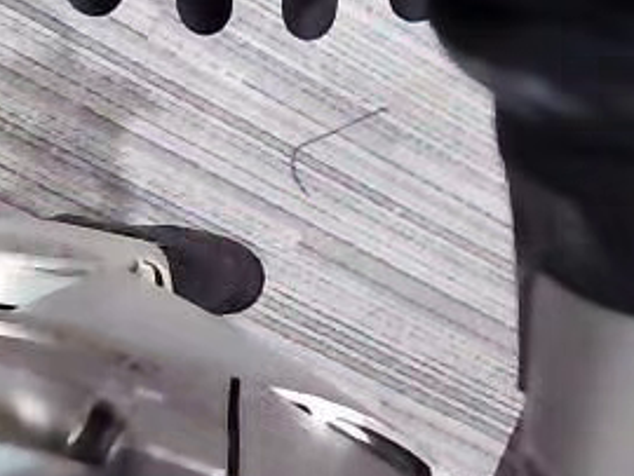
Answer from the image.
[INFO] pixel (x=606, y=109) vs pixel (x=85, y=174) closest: Pixel (x=606, y=109).
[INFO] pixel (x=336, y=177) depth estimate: 60 cm.
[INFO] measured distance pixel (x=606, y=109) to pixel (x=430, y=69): 58 cm.
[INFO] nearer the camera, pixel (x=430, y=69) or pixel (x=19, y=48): Pixel (x=19, y=48).
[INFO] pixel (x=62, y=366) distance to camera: 14 cm.
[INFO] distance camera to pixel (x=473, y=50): 7 cm.
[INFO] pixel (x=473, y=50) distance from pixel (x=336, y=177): 53 cm.
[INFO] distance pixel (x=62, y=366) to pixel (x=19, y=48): 46 cm.
